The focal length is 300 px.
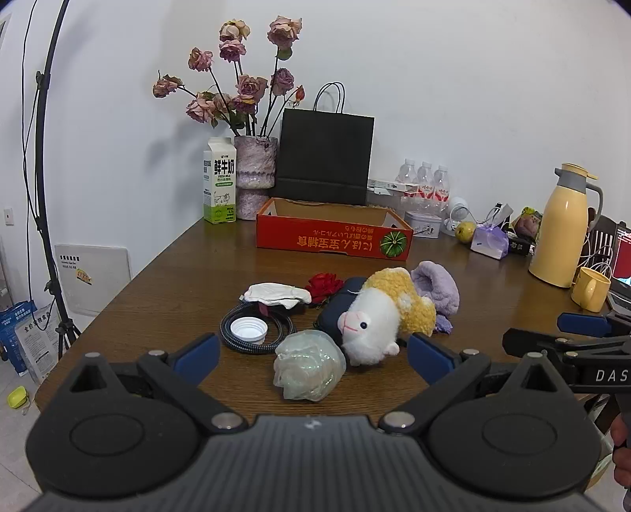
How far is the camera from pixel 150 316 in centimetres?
33.7

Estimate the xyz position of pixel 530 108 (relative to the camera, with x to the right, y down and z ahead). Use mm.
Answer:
(854, -613, 808)

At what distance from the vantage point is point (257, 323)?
1.067 feet

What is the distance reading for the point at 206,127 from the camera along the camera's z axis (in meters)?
0.820

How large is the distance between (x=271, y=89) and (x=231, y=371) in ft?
2.164

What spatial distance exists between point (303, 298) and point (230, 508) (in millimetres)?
320

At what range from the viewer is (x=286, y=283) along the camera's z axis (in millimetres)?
470

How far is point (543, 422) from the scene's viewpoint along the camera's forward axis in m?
0.046

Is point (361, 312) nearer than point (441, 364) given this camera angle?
No

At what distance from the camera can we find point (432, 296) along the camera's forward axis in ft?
1.244

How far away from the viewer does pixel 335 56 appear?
29.79 inches

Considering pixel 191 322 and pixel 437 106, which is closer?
pixel 191 322

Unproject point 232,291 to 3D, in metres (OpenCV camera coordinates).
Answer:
(-0.123, 0.043, 0.427)

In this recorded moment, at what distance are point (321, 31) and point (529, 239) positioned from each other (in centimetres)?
104.9

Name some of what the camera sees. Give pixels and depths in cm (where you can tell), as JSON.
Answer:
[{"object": "red box", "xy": [335, 236], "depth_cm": 59.9}, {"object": "crumpled plastic bag", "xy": [310, 366], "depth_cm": 22.0}, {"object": "dark pouch", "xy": [345, 303]}, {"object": "plush", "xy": [381, 313], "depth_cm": 28.0}]

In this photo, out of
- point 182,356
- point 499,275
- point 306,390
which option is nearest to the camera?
point 182,356

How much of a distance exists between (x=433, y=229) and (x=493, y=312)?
17.97 inches

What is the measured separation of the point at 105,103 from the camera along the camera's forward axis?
739 millimetres
